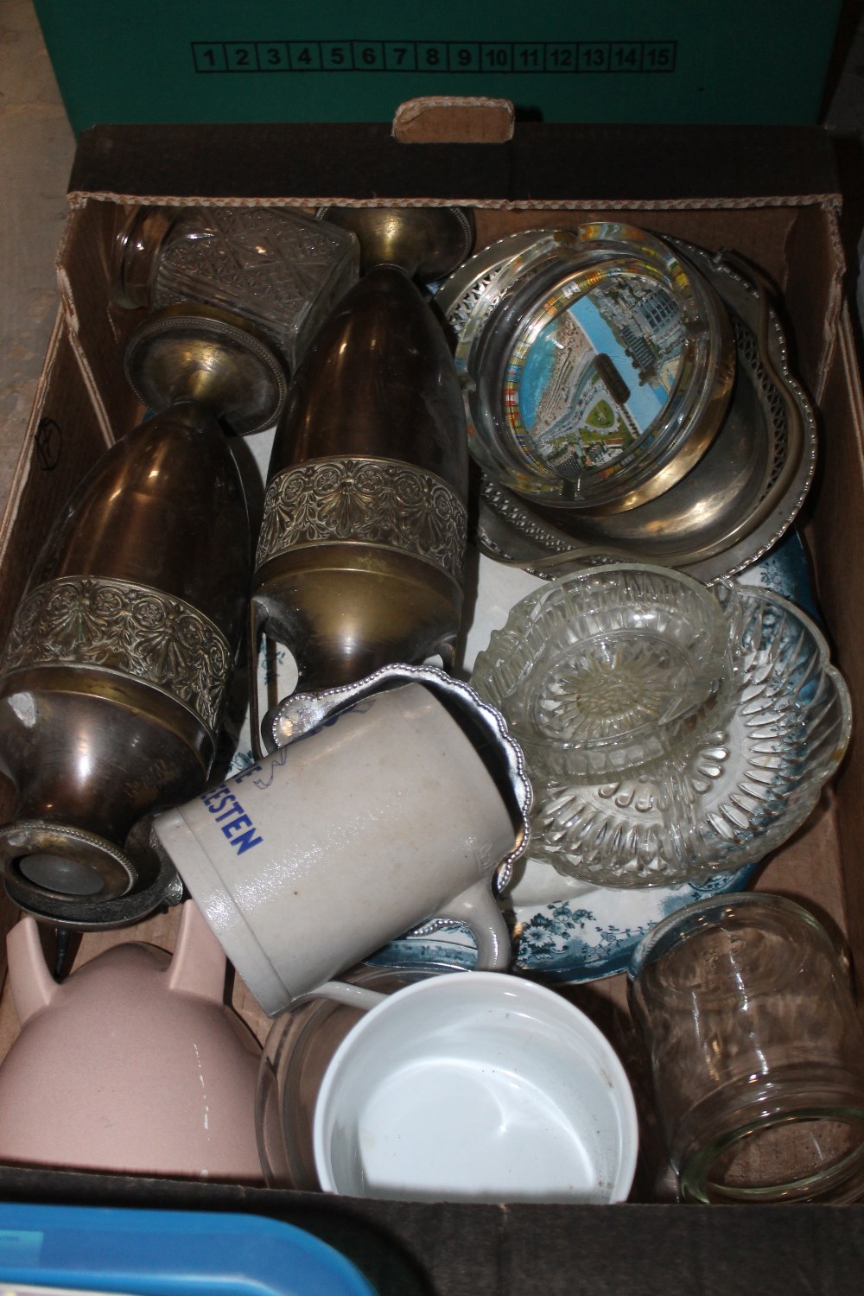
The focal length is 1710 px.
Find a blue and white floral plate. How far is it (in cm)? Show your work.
Location: (563, 925)
Endpoints: (370, 961), (750, 879)
Span in pixels = sqrt((750 - 370)^2 + (961 - 879)^2) = 389 px
True span: about 18.9 cm
Depth = focal length * true span / span in pixels = 1710 * 18.9 / 389 = 83.1 cm
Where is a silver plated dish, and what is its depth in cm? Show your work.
Location: (718, 481)
Endpoints: (544, 572), (798, 385)
Span in pixels = sqrt((798 - 544)^2 + (572 - 385)^2) = 315 px
True span: about 16.7 cm
Depth = focal length * true span / span in pixels = 1710 * 16.7 / 315 = 90.7 cm
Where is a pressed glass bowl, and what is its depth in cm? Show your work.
Location: (713, 771)
Endpoints: (581, 878), (835, 670)
Span in pixels = sqrt((835 - 581)^2 + (878 - 670)^2) = 328 px
True span: about 15.8 cm
Depth = focal length * true span / span in pixels = 1710 * 15.8 / 328 = 82.4 cm
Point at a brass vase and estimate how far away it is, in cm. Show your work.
Location: (368, 477)
Endpoints: (341, 683), (415, 212)
Span in pixels = sqrt((415 - 341)^2 + (683 - 212)^2) = 477 px
True span: about 21.5 cm
Depth = focal length * true span / span in pixels = 1710 * 21.5 / 477 = 77.1 cm
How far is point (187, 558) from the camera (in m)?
0.766
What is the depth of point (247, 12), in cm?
110.9
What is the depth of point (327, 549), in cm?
75.3
